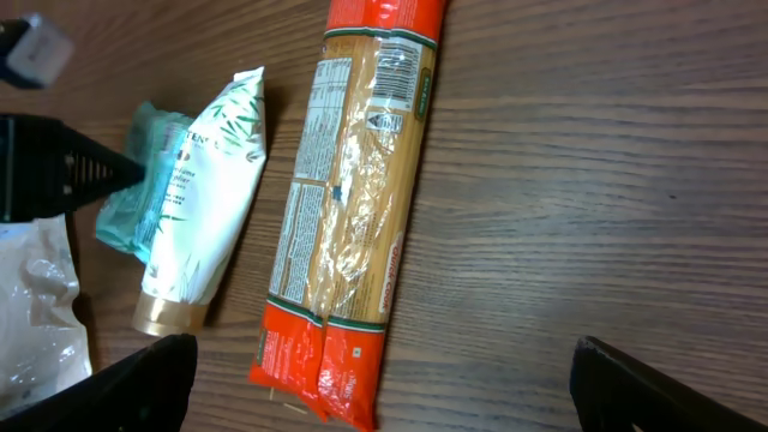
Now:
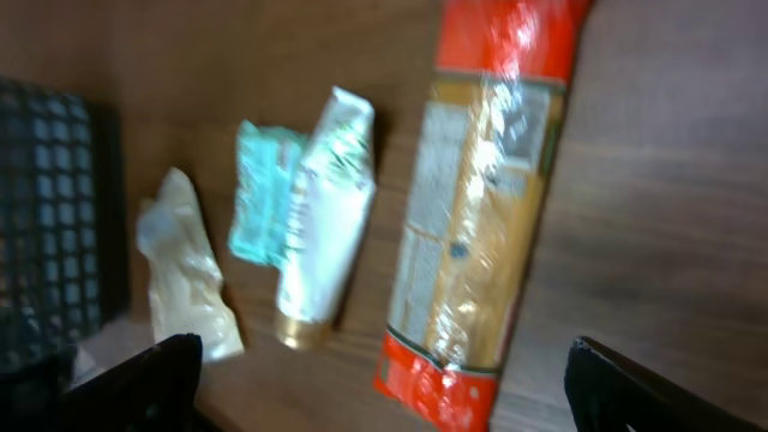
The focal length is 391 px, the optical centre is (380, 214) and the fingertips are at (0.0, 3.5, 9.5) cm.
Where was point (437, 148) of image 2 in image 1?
[325, 98]
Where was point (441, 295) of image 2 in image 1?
[322, 242]
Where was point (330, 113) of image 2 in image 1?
[226, 88]
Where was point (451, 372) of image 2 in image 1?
[333, 327]
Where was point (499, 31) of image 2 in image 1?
out of view
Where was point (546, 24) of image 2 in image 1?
out of view
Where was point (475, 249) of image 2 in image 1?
[356, 186]
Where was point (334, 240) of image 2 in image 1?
[216, 210]
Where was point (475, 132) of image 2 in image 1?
[359, 80]
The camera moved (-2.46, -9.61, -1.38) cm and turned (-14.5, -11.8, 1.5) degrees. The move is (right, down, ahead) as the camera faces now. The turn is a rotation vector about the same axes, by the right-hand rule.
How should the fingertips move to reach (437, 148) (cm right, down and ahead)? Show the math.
Same point in image 1: (325, 98)
Lens distortion: small
With the camera's turn undone = (325, 98) rotated by (14.5, 11.8, -1.5) degrees = (400, -19)
Parallax in y = -19 - 148 = -167 px
Pixels from centre = -19 - 214 = -233 px
Depth = (focal length × move down - pixels from centre × move ahead) / parallax = (391 × (-9.61) - (-233) × (-1.38)) / (-167) = (-3757.51 - 321.54) / (-167) = -4079.05 / (-167) = 24.4 cm
Right of the camera = (x - centre x) × depth / focal length = (437 - 380) × 24.4 / 391 = 3.6 cm
Down from the camera = (y - centre y) × depth / focal length = (148 - 214) × 24.4 / 391 = -4.1 cm
From the fingertips = (right, down, depth) - fingertips = (3.6, -4.1, 24.4) - (0.0, 3.5, 9.5) = (3.6, -7.6, 14.9) cm
Would the fingertips close on that exact spot? no
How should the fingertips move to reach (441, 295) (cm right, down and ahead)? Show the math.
Same point in image 1: (322, 242)
Lens distortion: small
With the camera's turn undone = (322, 242) rotated by (14.5, 11.8, -1.5) degrees = (403, 143)
Parallax in y = 143 - 295 = -152 px
Pixels from centre = 143 - 214 = -71 px
Depth = (focal length × move down - pixels from centre × move ahead) / parallax = (391 × (-9.61) - (-71) × (-1.38)) / (-152) = (-3757.51 - 97.98) / (-152) = -3855.49 / (-152) = 25.4 cm
Right of the camera = (x - centre x) × depth / focal length = (441 - 380) × 25.4 / 391 = 4.0 cm
Down from the camera = (y - centre y) × depth / focal length = (295 - 214) × 25.4 / 391 = 5.3 cm
From the fingertips = (right, down, depth) - fingertips = (4.0, 5.3, 25.4) - (0.0, 3.5, 9.5) = (4.0, 1.8, 15.9) cm
Would the fingertips close on that exact spot? no
